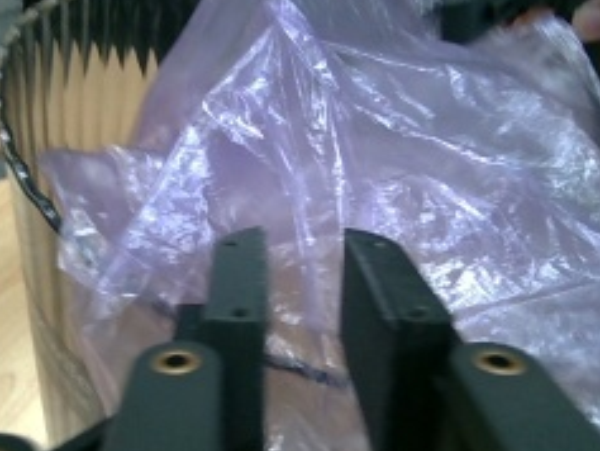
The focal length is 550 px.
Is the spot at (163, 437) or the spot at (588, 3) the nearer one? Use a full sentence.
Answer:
For the spot at (163, 437) versus the spot at (588, 3), closer to the camera is the spot at (163, 437).
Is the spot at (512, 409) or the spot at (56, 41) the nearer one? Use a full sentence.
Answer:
For the spot at (512, 409) versus the spot at (56, 41), closer to the camera is the spot at (512, 409).
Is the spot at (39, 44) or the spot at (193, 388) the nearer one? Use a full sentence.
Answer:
For the spot at (39, 44) versus the spot at (193, 388), closer to the camera is the spot at (193, 388).
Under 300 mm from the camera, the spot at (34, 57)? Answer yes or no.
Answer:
yes
